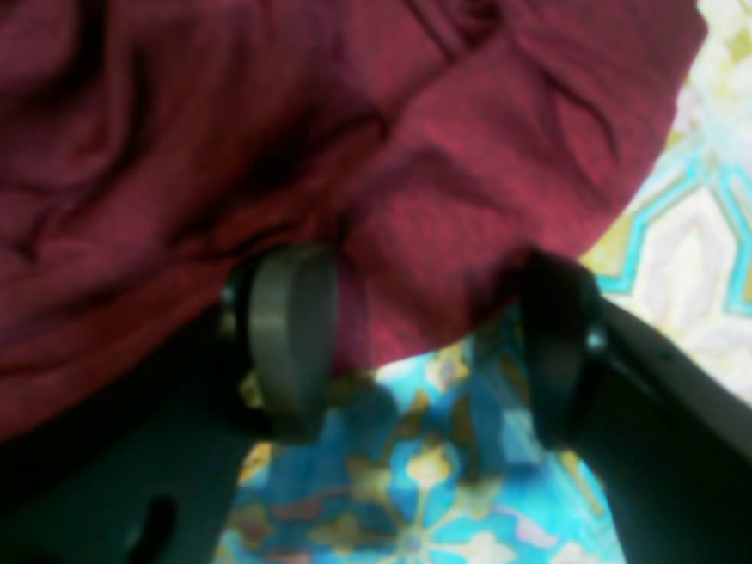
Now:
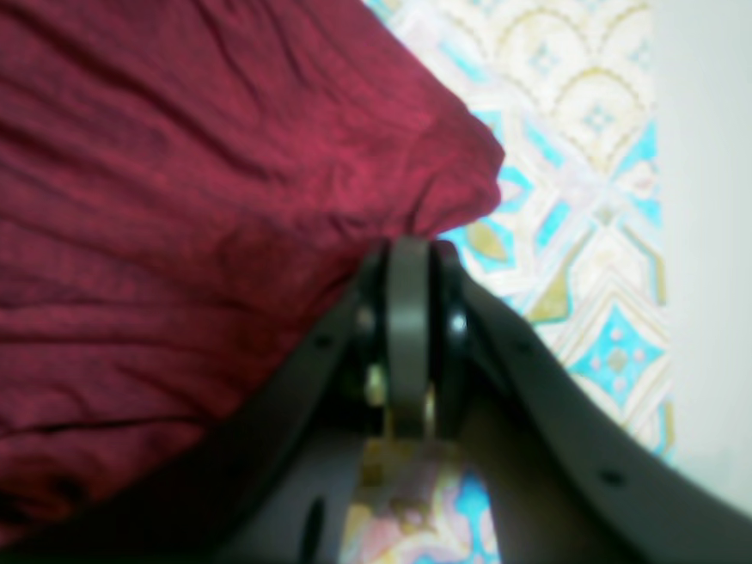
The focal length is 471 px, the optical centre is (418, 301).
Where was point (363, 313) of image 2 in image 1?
on the gripper
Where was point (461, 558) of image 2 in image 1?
out of view
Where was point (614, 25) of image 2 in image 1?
out of view
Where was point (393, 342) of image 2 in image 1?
moved
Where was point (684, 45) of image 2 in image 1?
out of view
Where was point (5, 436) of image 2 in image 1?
out of view
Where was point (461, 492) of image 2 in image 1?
out of view
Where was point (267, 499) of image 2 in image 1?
on the gripper
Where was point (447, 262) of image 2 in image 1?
on the gripper
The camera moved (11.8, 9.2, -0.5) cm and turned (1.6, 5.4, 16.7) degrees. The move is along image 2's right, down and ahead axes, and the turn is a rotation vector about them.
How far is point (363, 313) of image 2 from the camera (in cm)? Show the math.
Same point in image 1: it moves with the camera, so can't triangulate
Depth by eye ~ 9.2 cm
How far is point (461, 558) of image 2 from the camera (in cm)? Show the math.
Same point in image 1: out of view, so can't triangulate
Depth by eye ~ 17.1 cm
